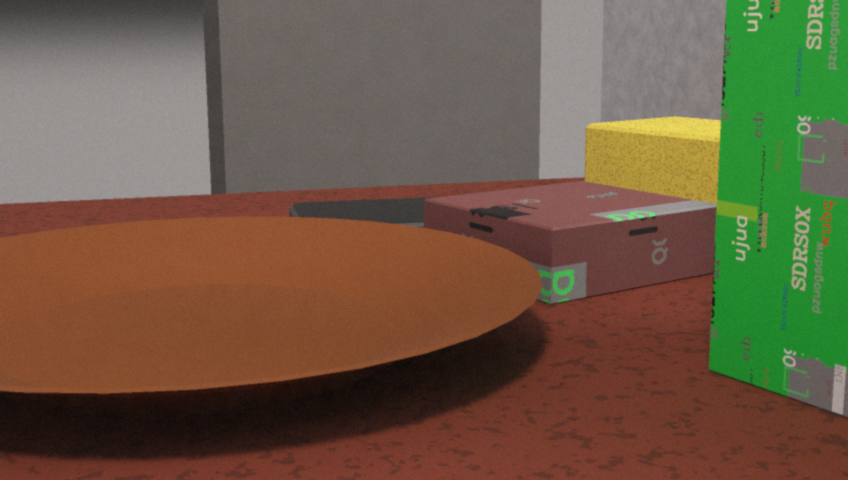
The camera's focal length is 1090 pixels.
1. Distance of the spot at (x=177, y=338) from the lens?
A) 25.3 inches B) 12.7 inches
B) 12.7 inches
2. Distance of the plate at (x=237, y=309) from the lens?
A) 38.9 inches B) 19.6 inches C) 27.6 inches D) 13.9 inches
D) 13.9 inches
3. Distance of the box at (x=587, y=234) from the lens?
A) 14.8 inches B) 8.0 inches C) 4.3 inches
A) 14.8 inches
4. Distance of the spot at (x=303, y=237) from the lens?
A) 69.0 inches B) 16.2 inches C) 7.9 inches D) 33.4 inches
B) 16.2 inches
